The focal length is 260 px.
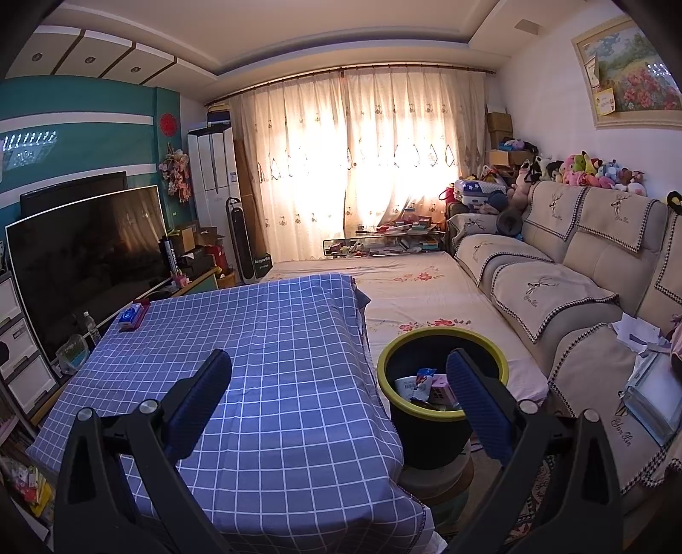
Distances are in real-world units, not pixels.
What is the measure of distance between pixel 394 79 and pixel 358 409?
305.1cm

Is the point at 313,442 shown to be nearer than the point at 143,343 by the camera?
Yes

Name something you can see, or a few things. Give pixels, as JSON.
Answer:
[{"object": "yellow-rimmed bin", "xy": [443, 409]}]

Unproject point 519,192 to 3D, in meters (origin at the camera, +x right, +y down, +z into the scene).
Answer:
(1.596, -0.761, 1.823)

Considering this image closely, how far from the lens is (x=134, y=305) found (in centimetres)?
54.6

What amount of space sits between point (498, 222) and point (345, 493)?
220.8cm

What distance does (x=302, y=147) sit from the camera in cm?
261.3

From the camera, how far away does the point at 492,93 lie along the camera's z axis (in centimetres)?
202.6

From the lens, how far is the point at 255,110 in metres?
2.473

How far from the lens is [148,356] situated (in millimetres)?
401

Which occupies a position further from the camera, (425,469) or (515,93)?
(515,93)

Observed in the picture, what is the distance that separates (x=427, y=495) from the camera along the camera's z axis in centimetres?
39.2

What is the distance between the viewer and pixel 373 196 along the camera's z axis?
2740 mm

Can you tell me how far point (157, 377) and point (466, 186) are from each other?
242.1 centimetres

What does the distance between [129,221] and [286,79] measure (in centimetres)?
222.8

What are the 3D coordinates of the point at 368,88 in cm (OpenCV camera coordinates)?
(31.9, -206.0, 227.3)

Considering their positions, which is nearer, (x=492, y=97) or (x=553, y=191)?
(x=553, y=191)

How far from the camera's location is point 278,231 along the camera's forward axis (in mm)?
2955
